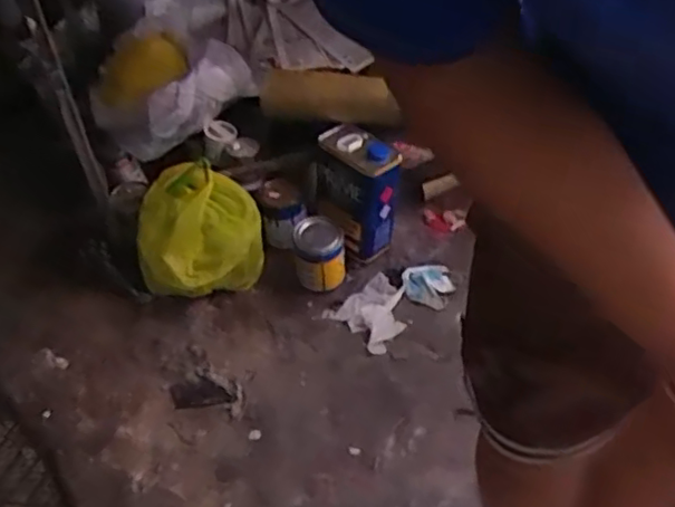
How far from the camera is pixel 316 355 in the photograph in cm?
135.4

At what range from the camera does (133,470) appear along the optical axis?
1.224 m

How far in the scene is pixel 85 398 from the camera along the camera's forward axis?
134.5 centimetres

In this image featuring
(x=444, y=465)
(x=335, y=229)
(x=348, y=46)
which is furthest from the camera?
(x=348, y=46)

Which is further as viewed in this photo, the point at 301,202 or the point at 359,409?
the point at 301,202

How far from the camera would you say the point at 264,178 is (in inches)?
59.62

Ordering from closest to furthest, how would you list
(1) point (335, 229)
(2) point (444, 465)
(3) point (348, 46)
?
(2) point (444, 465) < (1) point (335, 229) < (3) point (348, 46)

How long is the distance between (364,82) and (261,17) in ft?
1.195

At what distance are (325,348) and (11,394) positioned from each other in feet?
1.860

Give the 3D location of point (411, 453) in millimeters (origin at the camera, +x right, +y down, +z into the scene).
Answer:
(128, 348, 1219)

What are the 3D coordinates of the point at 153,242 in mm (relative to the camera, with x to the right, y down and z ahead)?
(-374, -22, 1410)

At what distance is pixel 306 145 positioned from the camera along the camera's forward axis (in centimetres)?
155.8

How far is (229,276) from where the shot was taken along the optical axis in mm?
1417

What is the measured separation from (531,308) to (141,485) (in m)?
0.854

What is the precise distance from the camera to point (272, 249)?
1.498m

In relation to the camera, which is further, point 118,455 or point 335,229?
point 335,229

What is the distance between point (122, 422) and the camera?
126.7 cm

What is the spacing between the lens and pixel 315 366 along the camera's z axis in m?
1.339

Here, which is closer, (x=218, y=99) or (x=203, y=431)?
(x=203, y=431)

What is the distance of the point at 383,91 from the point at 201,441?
825 millimetres

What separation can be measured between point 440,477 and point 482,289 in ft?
2.130

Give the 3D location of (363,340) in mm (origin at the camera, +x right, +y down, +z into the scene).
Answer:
(50, 170, 1379)

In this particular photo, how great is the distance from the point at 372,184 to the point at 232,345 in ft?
1.398
